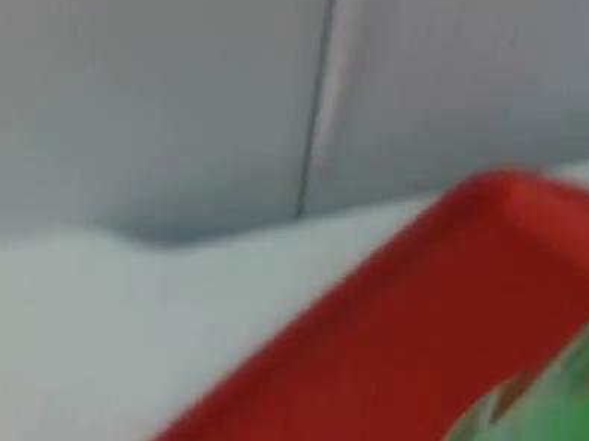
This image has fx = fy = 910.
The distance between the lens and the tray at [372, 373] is 0.462 m.
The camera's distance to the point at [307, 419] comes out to 0.441 m.
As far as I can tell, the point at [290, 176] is 0.523 m from the camera.
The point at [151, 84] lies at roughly 0.438 m from the camera.
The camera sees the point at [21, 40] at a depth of 0.396 m.
